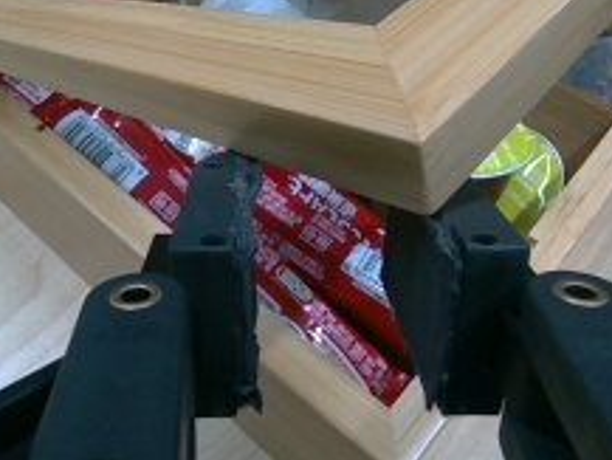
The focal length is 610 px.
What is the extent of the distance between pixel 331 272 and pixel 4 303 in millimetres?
135

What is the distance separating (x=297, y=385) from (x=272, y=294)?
0.137ft

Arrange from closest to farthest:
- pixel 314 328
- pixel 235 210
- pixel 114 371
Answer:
1. pixel 114 371
2. pixel 235 210
3. pixel 314 328

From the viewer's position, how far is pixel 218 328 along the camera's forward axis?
0.082 m

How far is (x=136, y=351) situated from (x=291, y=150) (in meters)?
0.042

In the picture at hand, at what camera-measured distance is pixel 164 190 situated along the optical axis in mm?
192

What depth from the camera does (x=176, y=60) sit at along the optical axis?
10.5 centimetres

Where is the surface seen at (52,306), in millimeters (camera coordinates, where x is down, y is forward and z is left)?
(30, 237, 100)

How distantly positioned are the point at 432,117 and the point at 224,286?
0.036 metres

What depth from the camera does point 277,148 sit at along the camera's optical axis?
96 millimetres

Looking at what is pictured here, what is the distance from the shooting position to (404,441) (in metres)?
0.145

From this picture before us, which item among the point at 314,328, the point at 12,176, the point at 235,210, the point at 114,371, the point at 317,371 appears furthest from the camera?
the point at 12,176

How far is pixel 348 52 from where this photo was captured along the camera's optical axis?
9.6 centimetres

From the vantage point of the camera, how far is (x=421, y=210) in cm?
8.7

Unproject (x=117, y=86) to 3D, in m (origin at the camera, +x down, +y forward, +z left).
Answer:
(-0.029, 0.121, 0.038)

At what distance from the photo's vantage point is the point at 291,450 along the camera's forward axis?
0.188 m

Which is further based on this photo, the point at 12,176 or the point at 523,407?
the point at 12,176

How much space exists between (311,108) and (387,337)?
11.9cm

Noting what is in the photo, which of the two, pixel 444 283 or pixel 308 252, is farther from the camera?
pixel 308 252

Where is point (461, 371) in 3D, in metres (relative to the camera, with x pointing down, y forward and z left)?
(0.020, 0.086, -0.021)

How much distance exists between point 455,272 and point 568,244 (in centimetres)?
11.5

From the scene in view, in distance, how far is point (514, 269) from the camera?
8.1 centimetres

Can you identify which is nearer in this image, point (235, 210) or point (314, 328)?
point (235, 210)
